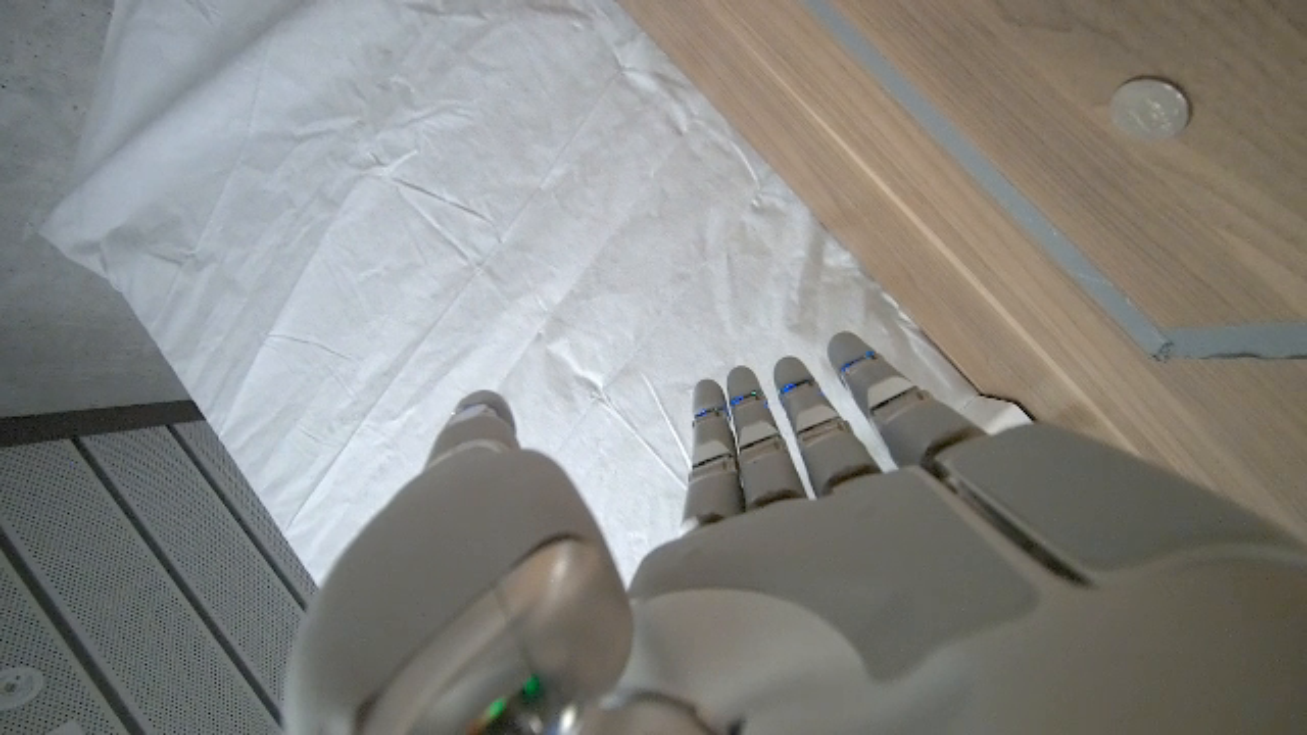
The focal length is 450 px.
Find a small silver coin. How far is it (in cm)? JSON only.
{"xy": [1148, 107], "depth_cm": 15.9}
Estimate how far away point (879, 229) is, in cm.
40.7
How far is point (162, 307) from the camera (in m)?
0.730
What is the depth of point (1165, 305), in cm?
21.4
